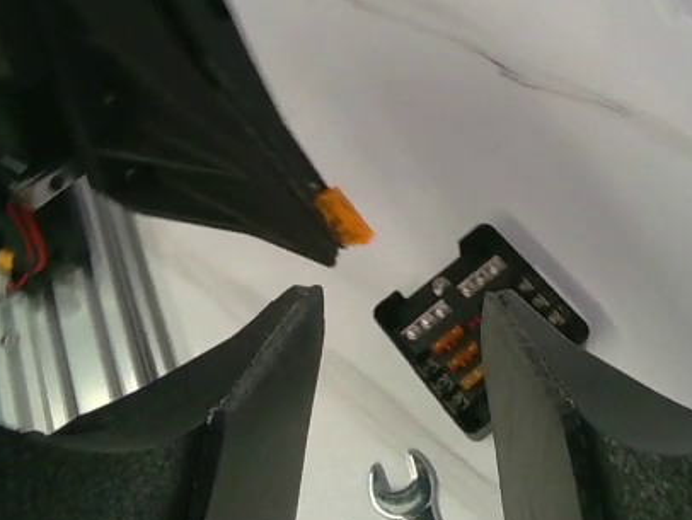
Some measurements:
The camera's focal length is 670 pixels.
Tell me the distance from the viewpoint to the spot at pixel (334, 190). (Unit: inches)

8.1 in.

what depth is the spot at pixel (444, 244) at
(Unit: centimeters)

41.3 cm.

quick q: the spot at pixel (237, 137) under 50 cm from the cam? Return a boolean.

True

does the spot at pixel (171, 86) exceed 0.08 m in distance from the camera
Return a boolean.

True

